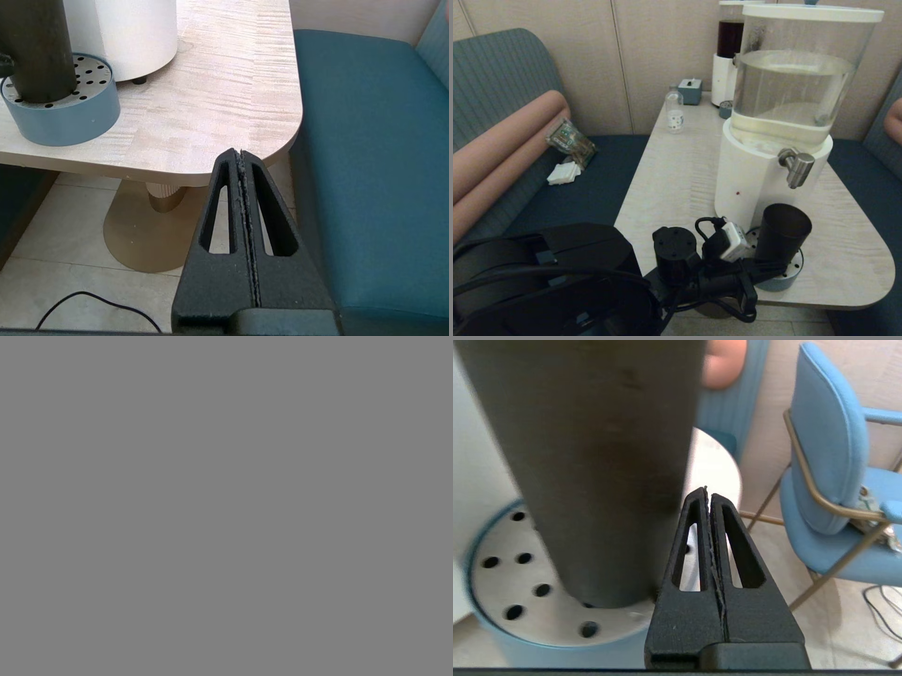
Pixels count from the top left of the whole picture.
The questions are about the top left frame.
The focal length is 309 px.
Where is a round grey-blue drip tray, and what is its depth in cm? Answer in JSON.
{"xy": [64, 116], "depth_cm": 31.3}
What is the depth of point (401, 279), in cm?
49.8
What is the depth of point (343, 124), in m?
0.78
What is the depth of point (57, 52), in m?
0.30
